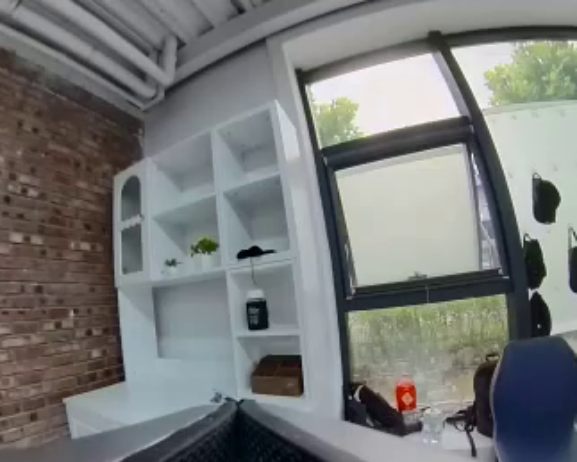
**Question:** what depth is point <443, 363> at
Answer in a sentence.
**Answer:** That's 4.0 ft.

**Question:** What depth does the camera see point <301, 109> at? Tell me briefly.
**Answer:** 4.7 ft from the camera.

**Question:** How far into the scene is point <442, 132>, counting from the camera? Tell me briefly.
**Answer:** Around 4.5 ft.

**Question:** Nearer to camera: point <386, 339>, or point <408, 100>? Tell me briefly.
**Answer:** Point <386, 339>, I think.

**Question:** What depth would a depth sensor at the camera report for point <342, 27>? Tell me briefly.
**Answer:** About 4.7 ft from the camera.

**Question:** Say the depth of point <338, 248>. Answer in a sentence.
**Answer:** I'd say 4.6 ft.

